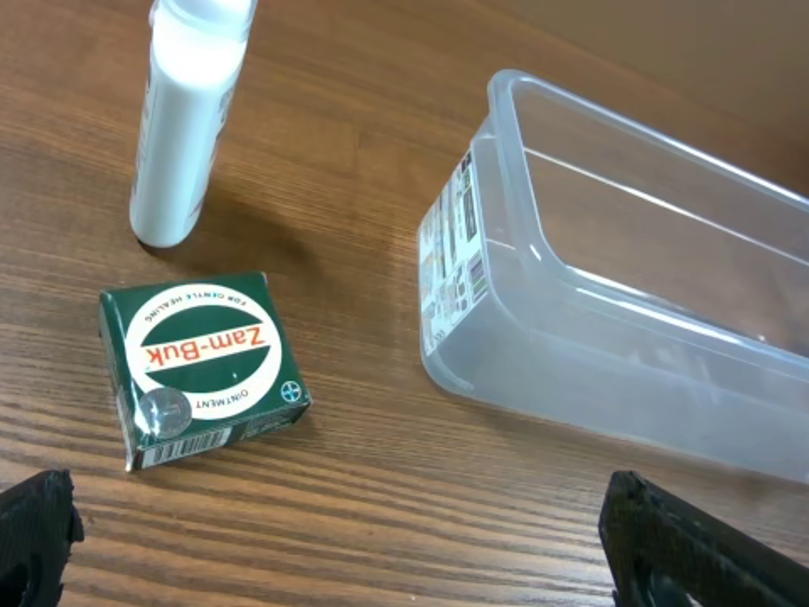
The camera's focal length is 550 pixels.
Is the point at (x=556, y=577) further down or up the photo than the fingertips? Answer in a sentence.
In the photo, the point at (x=556, y=577) appears further down.

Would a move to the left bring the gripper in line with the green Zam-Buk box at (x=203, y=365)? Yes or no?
yes

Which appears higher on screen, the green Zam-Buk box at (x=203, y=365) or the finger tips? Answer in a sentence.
In the picture, the green Zam-Buk box at (x=203, y=365) appears higher than the finger tips.

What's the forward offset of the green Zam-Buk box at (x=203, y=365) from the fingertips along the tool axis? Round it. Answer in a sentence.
The green Zam-Buk box at (x=203, y=365) lies ahead of the gripper tips, along the gripper axis, by 4 inches.

